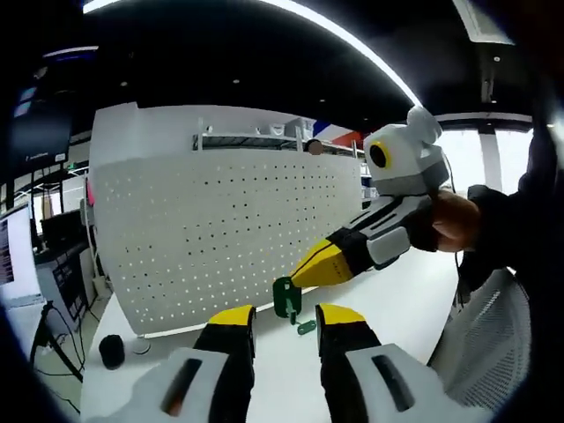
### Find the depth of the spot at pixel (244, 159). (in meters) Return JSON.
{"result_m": 0.365}

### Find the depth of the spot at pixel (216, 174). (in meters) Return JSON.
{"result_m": 0.338}

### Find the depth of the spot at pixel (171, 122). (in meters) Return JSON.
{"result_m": 2.185}

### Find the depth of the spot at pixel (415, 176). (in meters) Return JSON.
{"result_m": 0.119}

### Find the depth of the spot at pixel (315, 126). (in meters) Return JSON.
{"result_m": 3.680}

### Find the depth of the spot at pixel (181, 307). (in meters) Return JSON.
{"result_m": 0.317}

